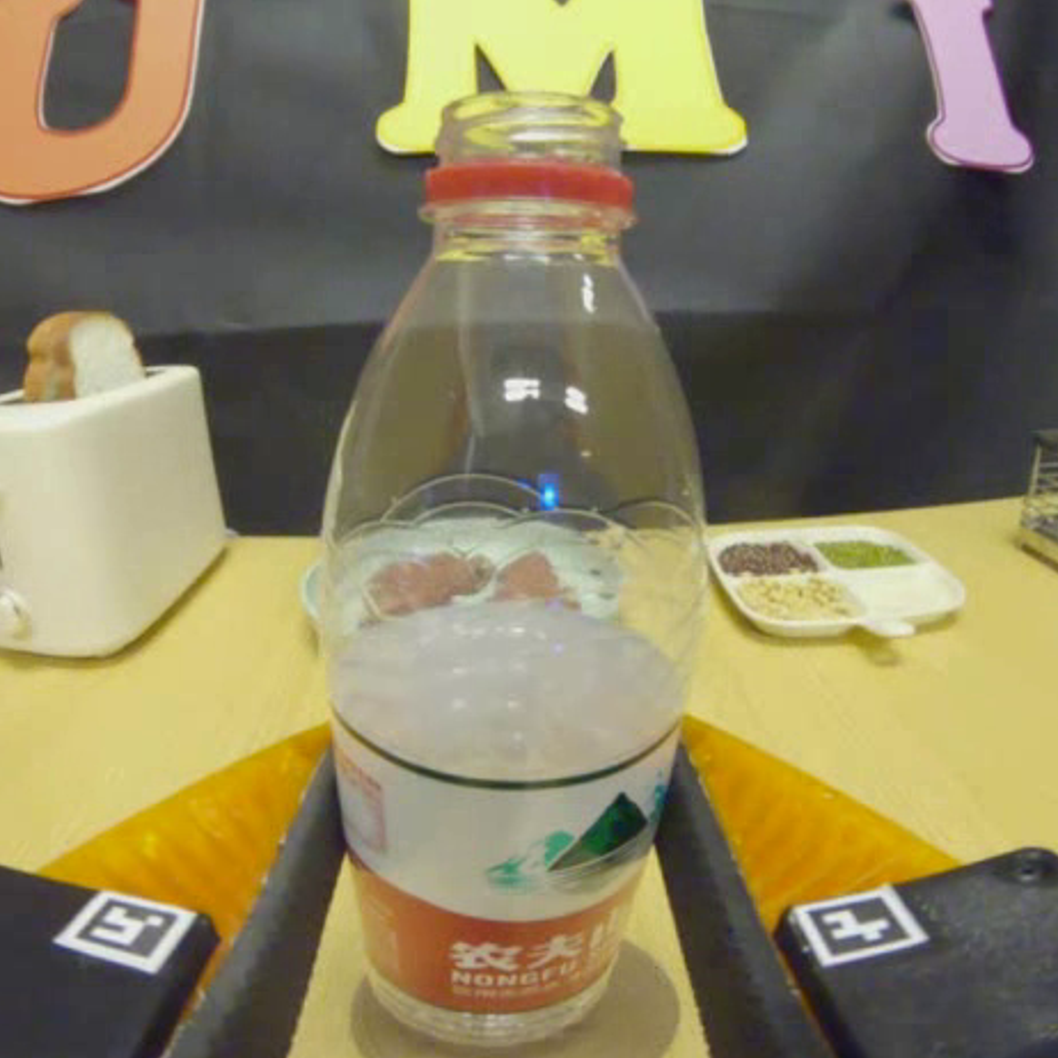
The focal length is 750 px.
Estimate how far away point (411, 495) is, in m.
0.100
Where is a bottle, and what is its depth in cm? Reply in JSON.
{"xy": [518, 491], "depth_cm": 9.7}
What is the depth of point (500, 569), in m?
0.097
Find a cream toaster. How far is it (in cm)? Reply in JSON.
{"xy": [69, 479], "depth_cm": 35.0}
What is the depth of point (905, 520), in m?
0.566
